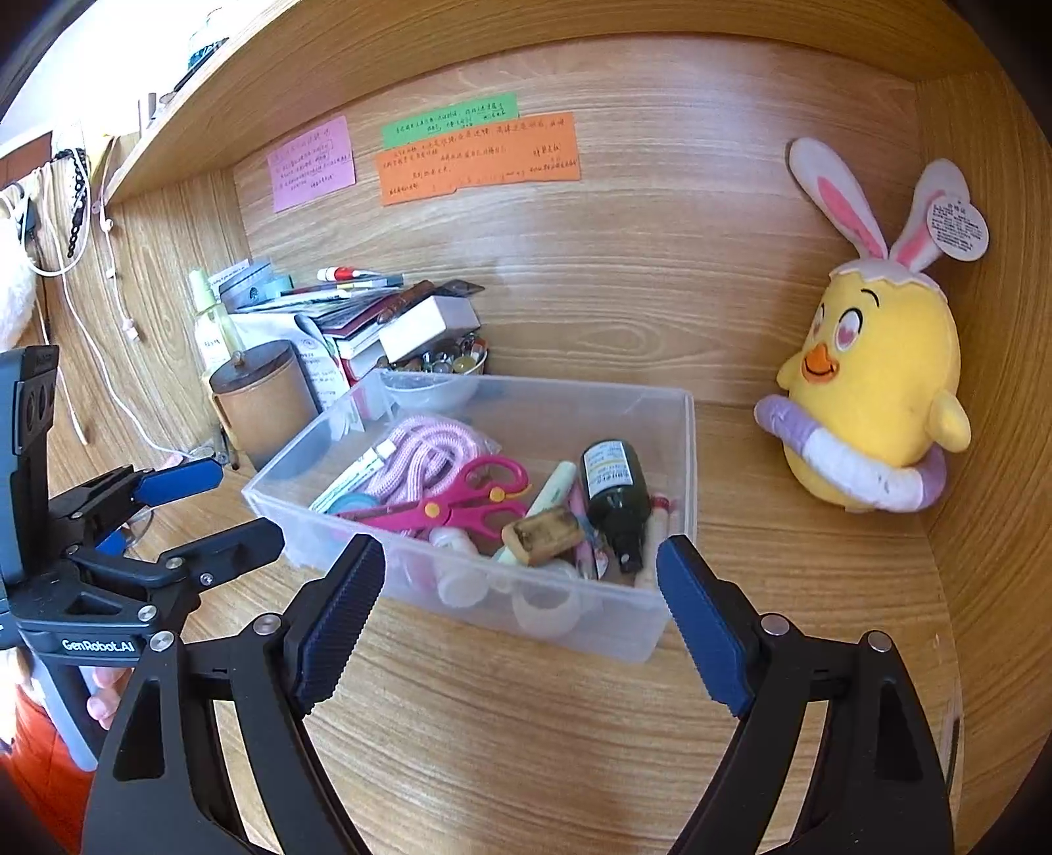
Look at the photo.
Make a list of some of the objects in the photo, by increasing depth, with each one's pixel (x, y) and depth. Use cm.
1. wooden block eraser: [534, 540], 20.2 cm
2. dark green bottle: [616, 490], 23.3 cm
3. pink scissors: [473, 497], 25.2 cm
4. green paper note: [496, 108], 27.1 cm
5. pink white rope: [430, 452], 28.1 cm
6. orange paper note: [544, 147], 28.5 cm
7. brown cylindrical container: [262, 397], 30.2 cm
8. clear plastic bin: [539, 424], 30.7 cm
9. white bowl: [425, 392], 33.0 cm
10. pink paper note: [317, 162], 34.7 cm

